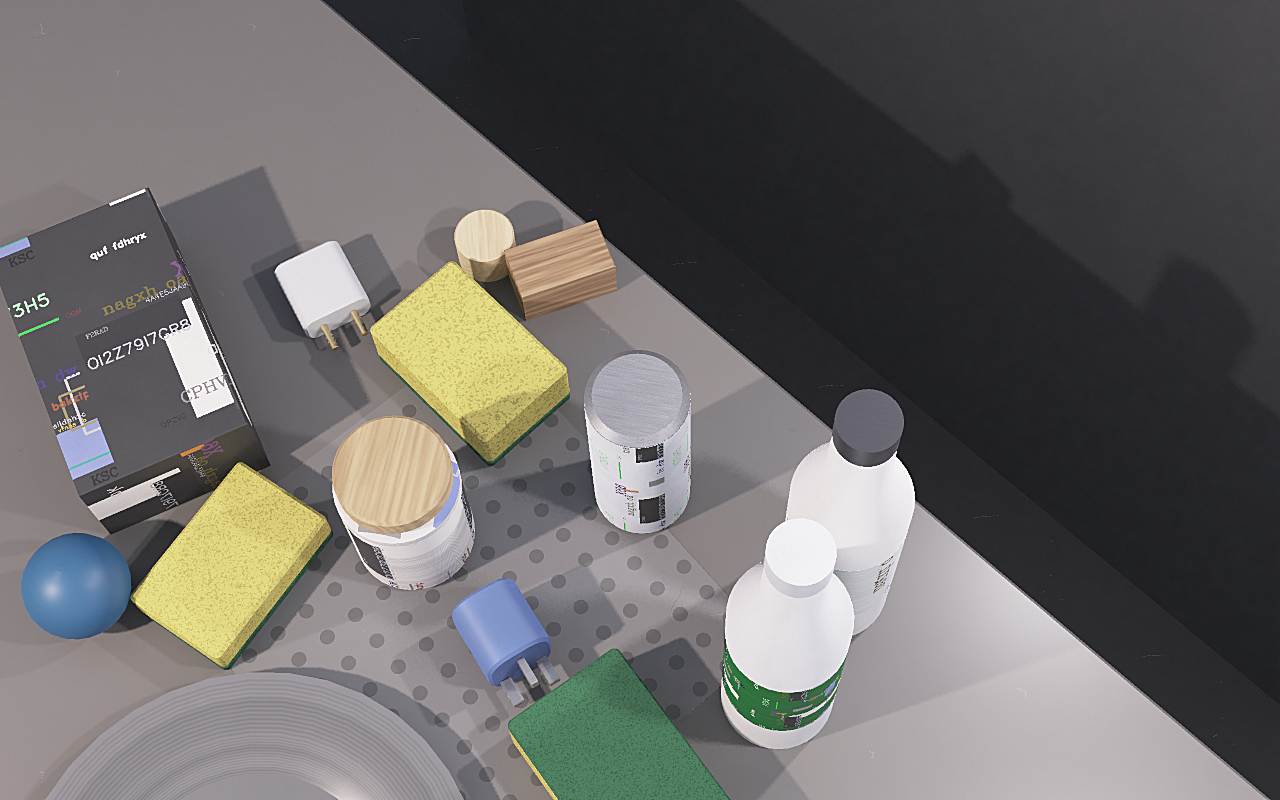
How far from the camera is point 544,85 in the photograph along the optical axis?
1.925 m

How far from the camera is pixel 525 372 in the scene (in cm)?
105.0

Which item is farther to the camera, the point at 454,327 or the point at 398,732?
the point at 454,327

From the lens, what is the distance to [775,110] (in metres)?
1.584

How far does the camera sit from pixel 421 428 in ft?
3.179

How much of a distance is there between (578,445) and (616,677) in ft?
0.490

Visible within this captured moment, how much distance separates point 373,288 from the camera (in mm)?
1117

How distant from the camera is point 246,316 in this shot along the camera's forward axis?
43.76 inches

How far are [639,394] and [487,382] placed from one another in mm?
138

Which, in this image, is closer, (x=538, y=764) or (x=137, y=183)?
(x=538, y=764)

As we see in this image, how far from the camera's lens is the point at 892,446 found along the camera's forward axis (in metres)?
0.823

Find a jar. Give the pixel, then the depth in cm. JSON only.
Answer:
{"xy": [403, 502], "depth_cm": 95.3}

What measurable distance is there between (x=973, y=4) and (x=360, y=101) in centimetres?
41.1

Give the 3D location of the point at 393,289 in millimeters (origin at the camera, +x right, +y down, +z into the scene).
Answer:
(-145, -65, 1117)

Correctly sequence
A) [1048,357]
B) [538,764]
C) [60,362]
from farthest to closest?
[1048,357] → [60,362] → [538,764]

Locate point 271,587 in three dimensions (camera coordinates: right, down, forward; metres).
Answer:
(-0.197, 0.100, 1.017)

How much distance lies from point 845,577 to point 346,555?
0.950 ft

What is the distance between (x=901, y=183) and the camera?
1511mm
